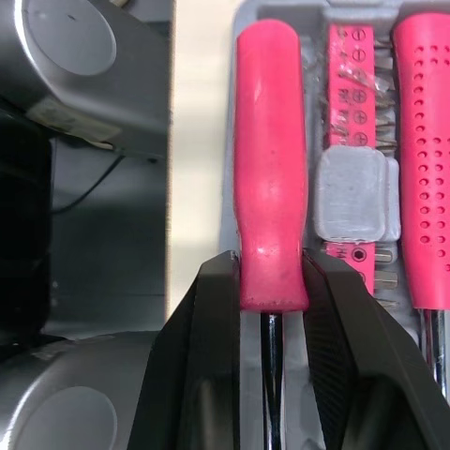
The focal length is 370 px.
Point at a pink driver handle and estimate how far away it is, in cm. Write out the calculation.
Location: (270, 149)
Endpoints: (233, 166), (305, 166)
Apparent size = 305 − 233 = 72 px
Actual size ≈ 1.9 cm
Depth = focal length × actual size ÷ apparent size = 370 × 1.9 ÷ 72 = 9.8 cm
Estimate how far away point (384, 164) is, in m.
0.119
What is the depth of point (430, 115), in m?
0.119
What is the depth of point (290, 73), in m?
0.101
